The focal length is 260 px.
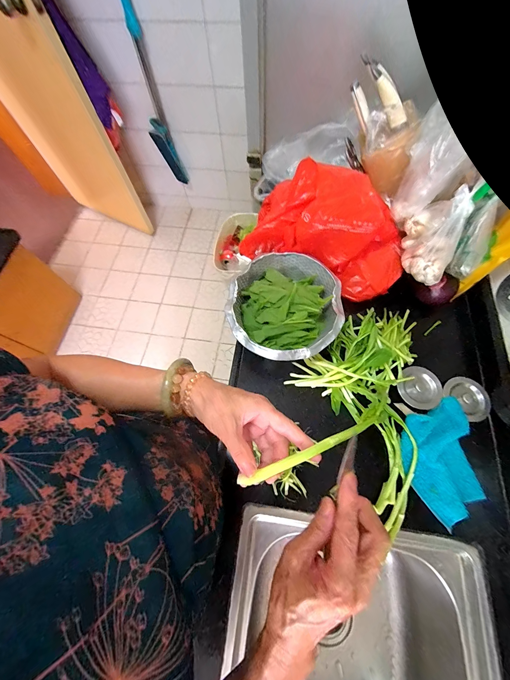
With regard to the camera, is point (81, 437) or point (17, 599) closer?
point (17, 599)

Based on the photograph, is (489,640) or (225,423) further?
(489,640)

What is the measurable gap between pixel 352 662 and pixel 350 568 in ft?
2.069

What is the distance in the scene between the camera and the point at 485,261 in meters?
0.510

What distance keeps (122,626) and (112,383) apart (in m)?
0.237

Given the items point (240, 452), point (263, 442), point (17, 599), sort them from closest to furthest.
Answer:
point (17, 599)
point (240, 452)
point (263, 442)

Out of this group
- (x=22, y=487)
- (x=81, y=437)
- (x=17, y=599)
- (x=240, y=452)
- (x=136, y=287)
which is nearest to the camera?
(x=17, y=599)

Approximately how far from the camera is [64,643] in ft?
0.461

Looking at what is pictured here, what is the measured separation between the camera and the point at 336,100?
71.4 cm

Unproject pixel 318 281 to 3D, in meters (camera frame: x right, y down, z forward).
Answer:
(0.142, -0.129, 0.580)

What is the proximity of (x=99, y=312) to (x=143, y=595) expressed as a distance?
175.8cm

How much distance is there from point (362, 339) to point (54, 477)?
21.02 inches

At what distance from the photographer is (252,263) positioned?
575 mm

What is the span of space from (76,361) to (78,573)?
9.99 inches

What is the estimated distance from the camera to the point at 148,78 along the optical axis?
1.187 m

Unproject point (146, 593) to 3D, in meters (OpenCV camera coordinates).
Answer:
(-0.077, 0.179, 0.183)

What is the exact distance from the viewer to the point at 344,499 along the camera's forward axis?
0.765 ft

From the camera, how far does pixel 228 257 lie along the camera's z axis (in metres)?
0.863

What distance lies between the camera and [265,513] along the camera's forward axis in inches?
18.69

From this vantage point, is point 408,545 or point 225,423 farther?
point 408,545

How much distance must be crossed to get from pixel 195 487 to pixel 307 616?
153mm

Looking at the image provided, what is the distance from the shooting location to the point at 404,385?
562mm

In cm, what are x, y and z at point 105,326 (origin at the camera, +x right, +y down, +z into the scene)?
(-93.2, -8.6, 161.8)
